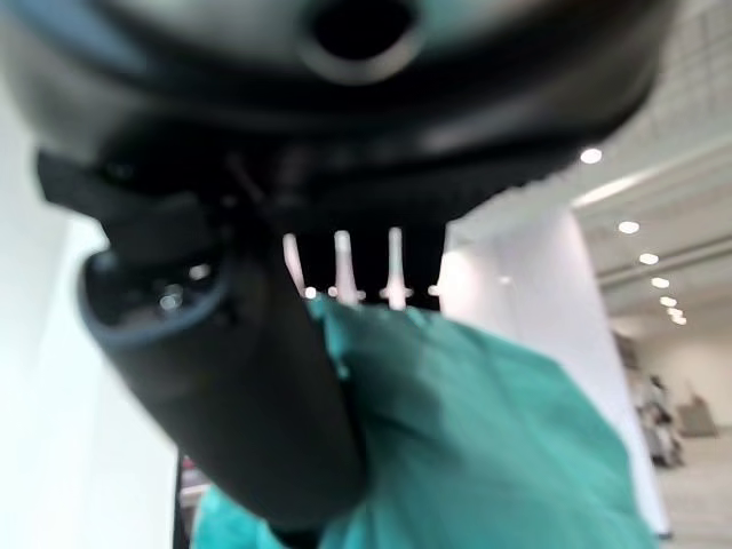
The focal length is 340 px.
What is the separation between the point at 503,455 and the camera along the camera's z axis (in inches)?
3.74

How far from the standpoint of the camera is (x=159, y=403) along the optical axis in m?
0.07

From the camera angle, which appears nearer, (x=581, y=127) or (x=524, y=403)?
(x=581, y=127)

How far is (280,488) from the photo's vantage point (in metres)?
0.08

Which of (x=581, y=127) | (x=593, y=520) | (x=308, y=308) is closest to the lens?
(x=581, y=127)

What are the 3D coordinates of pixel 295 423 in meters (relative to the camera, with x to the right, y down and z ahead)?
(-0.015, 0.029, 0.074)

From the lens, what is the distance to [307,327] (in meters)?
0.07

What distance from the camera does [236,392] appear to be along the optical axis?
66 millimetres

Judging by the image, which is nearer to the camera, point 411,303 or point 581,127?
point 581,127

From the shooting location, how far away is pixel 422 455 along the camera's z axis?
0.10 m

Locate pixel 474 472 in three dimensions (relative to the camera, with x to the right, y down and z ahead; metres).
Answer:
(0.029, 0.049, 0.091)

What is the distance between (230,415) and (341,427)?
0.03m

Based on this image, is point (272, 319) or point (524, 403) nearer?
point (272, 319)

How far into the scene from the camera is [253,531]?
0.15 meters

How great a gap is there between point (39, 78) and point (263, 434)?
70 millimetres

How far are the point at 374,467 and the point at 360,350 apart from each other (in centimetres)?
3.3

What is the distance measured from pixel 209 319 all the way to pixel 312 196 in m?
0.03

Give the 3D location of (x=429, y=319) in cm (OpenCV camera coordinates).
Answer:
(2.3, 1.2, 12.1)

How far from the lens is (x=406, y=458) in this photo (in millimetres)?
96

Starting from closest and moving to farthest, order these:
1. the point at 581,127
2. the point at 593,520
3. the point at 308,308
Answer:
1. the point at 581,127
2. the point at 308,308
3. the point at 593,520

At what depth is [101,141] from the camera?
0.05 metres

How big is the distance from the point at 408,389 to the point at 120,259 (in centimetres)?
7.6

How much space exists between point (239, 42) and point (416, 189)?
3.4 centimetres
